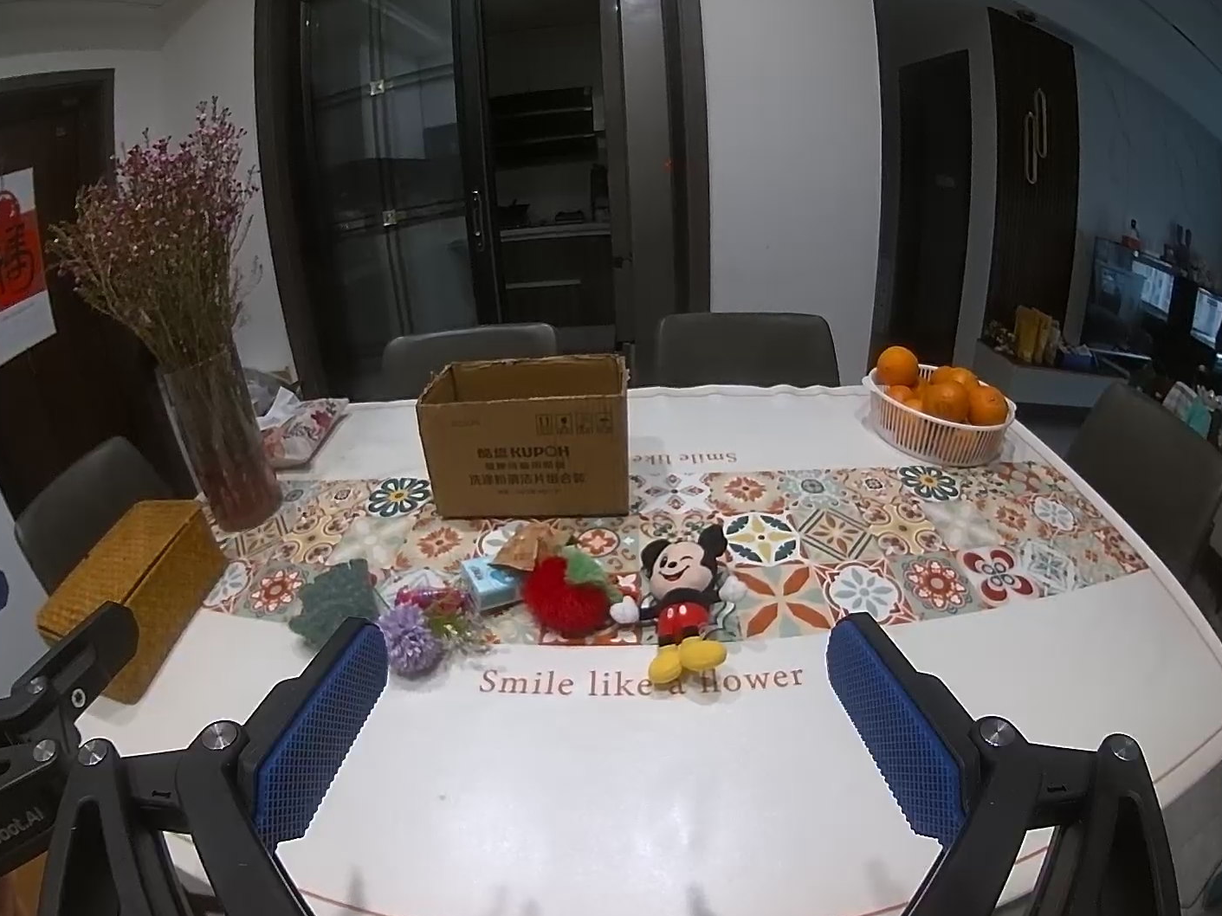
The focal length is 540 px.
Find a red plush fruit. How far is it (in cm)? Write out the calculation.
Position in the image: (565, 609)
Opposite edges: (530, 574), (599, 629)
Span in pixels = √((599 − 530)² + (629 − 574)²) = 88 px
Physical span ≈ 7.8 cm
Depth = focal length × physical span ÷ span in pixels = 540 × 7.8 ÷ 88 = 47.9 cm
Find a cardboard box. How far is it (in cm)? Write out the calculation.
Position in the image: (518, 436)
Opposite edges: (420, 439), (627, 434)
Span in pixels = √((627 − 420)² + (439 − 434)²) = 207 px
Physical span ≈ 22.9 cm
Depth = focal length × physical span ÷ span in pixels = 540 × 22.9 ÷ 207 = 59.7 cm
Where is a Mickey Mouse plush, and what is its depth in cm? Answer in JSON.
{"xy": [682, 570], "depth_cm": 46.4}
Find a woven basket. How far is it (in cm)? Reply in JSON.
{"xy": [927, 436], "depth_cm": 66.8}
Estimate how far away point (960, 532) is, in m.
0.542
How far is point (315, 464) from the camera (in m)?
0.776
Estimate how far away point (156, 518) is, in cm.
48.9
